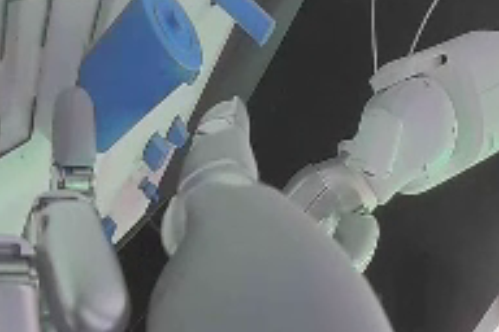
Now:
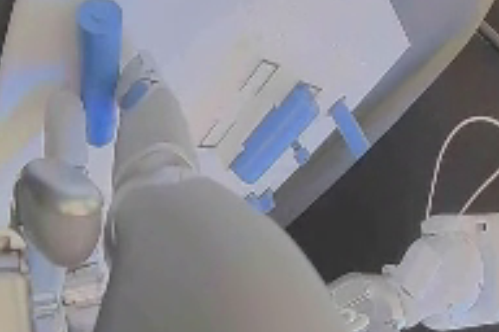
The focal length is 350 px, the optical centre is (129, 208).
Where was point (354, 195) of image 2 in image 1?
[293, 67]
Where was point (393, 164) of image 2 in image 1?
[326, 19]
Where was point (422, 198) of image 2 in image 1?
[365, 48]
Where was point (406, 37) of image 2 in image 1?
out of view
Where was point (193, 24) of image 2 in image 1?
out of view
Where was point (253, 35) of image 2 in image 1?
out of view
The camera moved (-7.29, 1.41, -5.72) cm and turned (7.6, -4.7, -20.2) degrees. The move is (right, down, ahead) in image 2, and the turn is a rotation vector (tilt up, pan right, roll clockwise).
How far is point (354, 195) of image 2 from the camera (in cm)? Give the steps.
Match in image 1: (293, 67)
Lens distortion: too large to triangulate
Depth ≈ 69.7 cm
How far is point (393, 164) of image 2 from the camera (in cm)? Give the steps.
Match in image 1: (326, 19)
Lens distortion: too large to triangulate
Depth ≈ 62.7 cm
